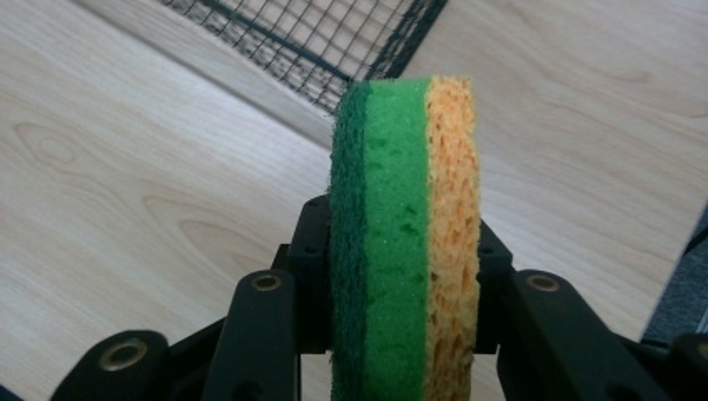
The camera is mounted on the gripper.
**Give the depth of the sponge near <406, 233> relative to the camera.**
64 millimeters

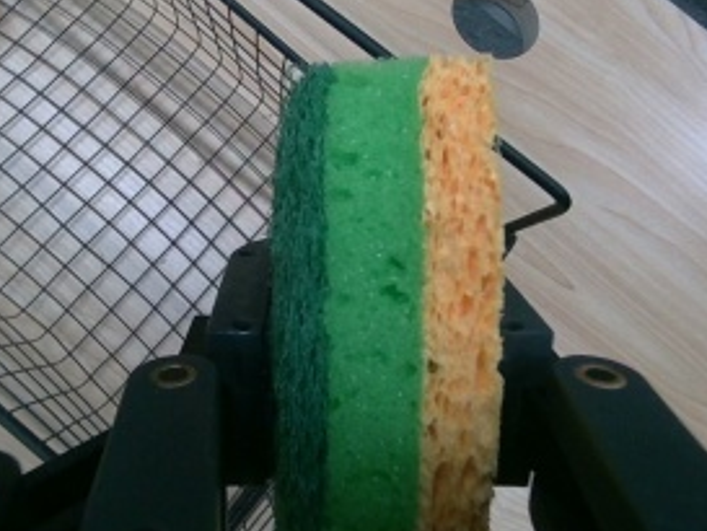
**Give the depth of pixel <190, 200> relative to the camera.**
246 millimeters

